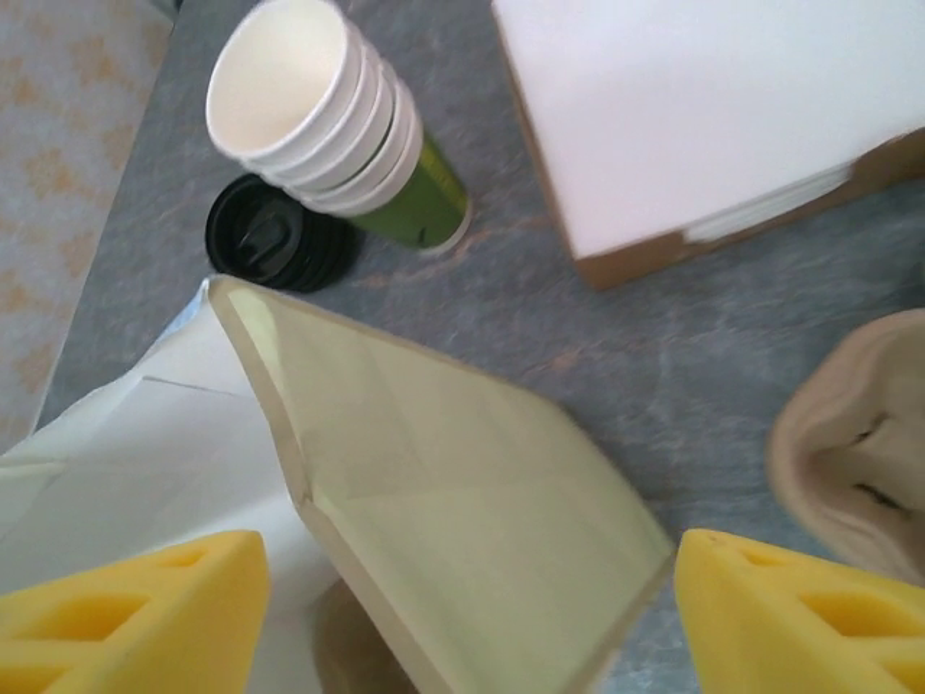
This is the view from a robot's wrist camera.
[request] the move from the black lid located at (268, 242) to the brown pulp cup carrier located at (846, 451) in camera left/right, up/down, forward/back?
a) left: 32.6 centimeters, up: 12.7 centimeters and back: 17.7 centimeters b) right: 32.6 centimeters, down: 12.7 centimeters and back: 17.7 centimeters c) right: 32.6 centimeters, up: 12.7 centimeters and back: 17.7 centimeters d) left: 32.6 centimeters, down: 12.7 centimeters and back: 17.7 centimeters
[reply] b)
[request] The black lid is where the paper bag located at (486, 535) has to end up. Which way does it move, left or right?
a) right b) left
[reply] b)
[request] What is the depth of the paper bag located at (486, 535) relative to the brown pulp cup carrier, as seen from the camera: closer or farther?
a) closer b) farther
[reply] a)
